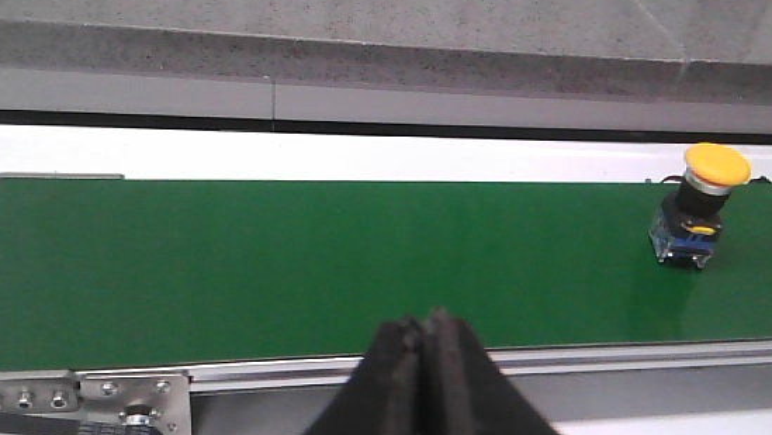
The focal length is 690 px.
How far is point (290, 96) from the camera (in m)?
0.618
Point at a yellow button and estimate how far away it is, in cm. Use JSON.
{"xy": [715, 164], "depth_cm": 40.4}
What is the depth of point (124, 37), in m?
0.552
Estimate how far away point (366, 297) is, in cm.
39.3
